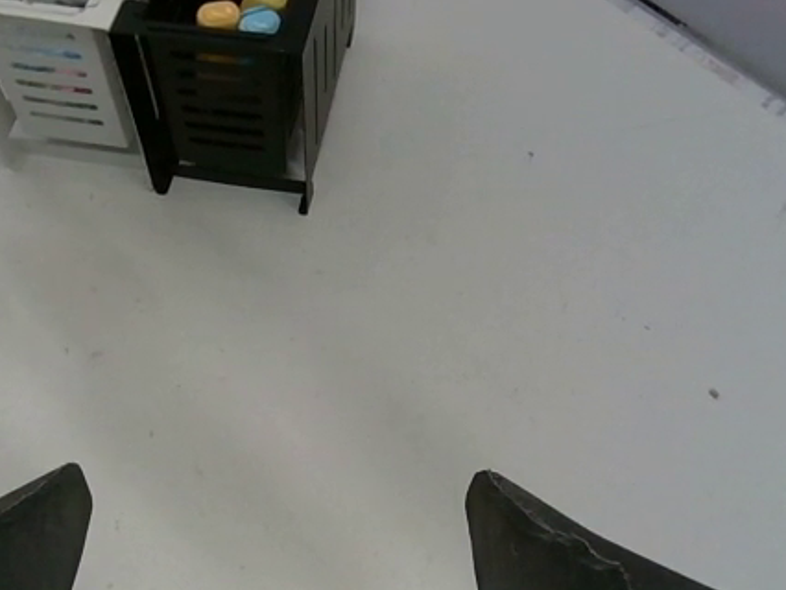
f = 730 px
is the gripper right of the white container at 21,17
Reply YES or NO.
Answer: YES.
Which way to the black container at 226,104 from the tool tip, left or right? Tell me briefly.
Answer: The black container at 226,104? left.
Report the distance the white container at 21,17 lies ahead of the fingertips along the gripper's heading. No need to be exact. Tell me briefly.
Answer: 0.33 metres more.
